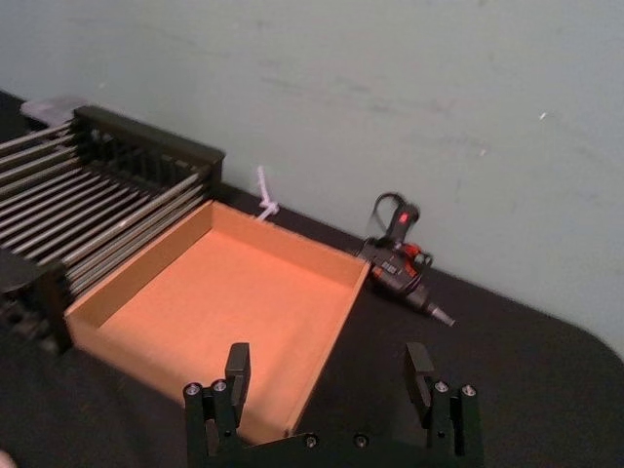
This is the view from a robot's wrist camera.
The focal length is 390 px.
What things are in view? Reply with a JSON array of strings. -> ["shallow wooden tray", "rack with metal rods", "black and red tool", "thin white object", "black gripper", "dark table", "pale wall"]
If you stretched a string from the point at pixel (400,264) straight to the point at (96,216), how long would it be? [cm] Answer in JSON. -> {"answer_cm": 34.7}
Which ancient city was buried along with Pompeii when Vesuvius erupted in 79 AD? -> Herculaneum was also buried by the eruption of Vesuvius.
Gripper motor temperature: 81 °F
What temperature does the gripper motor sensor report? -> The gripper motor sensor reports 81 °F.
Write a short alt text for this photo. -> A robot gripper reaches over a dark table holding a shallow wooden tray, a rack of metal rods and a black and red tool.
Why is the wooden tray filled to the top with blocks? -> It isn't; the tray is empty.
